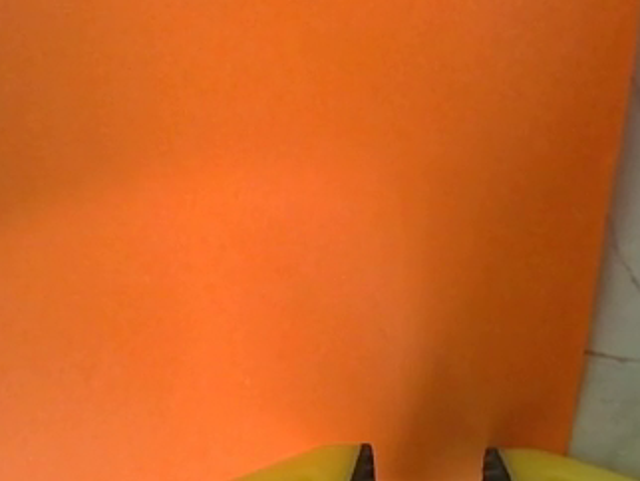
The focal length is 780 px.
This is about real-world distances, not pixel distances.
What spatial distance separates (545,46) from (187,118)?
0.05 m

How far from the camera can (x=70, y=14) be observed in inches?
4.00

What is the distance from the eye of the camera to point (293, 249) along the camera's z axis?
91mm

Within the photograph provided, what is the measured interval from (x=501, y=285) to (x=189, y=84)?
43 mm

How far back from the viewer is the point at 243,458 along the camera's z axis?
4.25 inches

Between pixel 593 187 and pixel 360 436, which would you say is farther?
pixel 360 436

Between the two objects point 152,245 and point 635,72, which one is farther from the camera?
point 152,245

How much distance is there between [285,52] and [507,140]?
27mm

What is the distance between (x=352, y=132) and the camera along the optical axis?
81 mm

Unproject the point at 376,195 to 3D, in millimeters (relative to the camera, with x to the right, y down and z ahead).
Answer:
(6, -5, 82)

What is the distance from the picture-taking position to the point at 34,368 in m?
0.12

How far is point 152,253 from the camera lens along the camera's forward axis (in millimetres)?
106

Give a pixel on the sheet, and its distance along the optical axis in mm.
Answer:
(271,68), 85 mm

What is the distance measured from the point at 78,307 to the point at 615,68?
0.08 metres

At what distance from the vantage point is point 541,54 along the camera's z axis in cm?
6.6

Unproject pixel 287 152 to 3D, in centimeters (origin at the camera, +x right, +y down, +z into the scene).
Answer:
(-0.3, -1.0, 8.7)

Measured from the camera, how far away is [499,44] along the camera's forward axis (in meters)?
0.07

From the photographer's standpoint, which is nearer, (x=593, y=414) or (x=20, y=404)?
(x=593, y=414)
